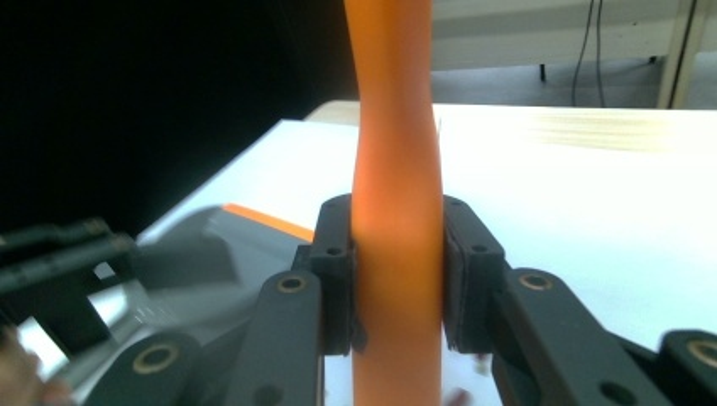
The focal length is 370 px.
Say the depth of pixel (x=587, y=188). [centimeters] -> 28.7 centimeters
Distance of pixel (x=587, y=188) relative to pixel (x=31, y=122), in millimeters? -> 716 millimeters
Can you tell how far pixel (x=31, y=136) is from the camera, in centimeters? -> 54.2 centimeters
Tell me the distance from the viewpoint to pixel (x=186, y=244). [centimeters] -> 14.3 centimeters
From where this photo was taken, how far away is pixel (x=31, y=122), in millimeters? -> 538 millimeters
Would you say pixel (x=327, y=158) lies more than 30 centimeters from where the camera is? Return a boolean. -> true
